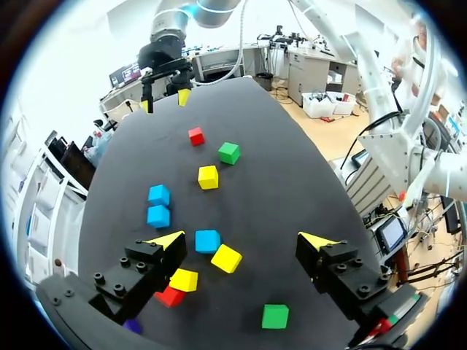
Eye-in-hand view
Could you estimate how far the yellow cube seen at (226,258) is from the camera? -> approximately 0.180 metres
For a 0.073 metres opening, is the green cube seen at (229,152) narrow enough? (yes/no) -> yes
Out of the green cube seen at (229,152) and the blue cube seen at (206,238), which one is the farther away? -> the green cube
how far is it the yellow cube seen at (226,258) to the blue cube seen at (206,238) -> approximately 0.039 metres
